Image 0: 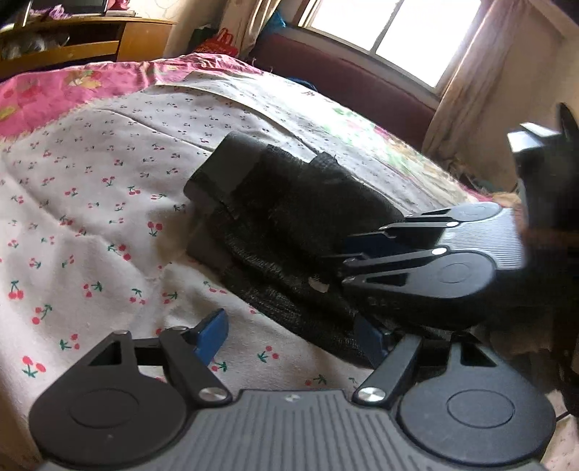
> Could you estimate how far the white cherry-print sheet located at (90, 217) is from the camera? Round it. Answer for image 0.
I'd estimate 18 cm.
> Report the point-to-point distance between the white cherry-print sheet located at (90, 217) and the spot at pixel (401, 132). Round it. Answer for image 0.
About 221 cm apart.
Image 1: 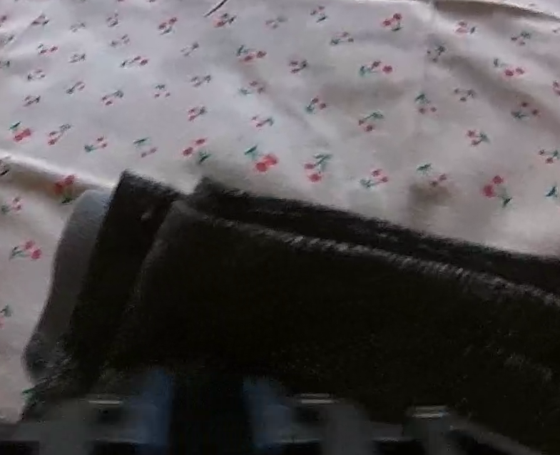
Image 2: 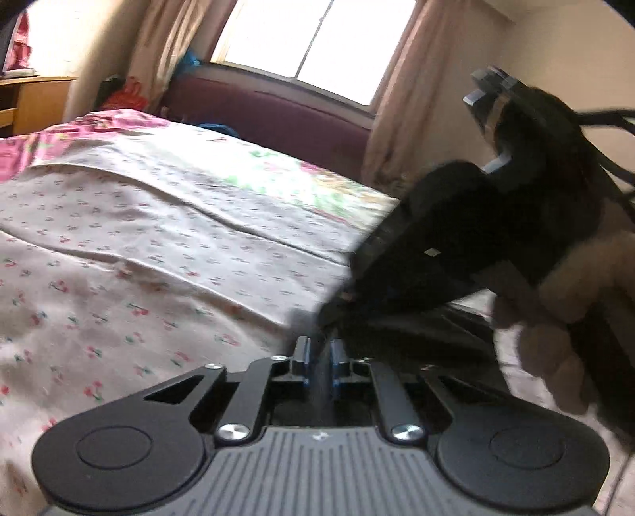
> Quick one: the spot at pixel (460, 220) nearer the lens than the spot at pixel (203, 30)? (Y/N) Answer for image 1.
Y
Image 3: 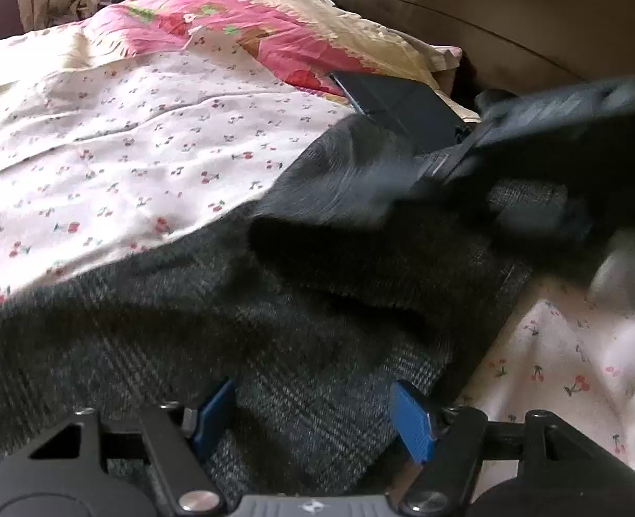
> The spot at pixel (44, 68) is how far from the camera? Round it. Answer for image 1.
It's about 34 cm away.
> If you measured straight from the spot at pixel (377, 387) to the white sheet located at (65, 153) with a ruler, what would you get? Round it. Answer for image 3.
~33 cm
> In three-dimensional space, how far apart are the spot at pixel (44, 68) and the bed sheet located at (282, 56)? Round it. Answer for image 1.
Around 17 cm.
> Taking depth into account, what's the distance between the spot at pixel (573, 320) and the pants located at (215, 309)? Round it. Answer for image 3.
About 24 cm.
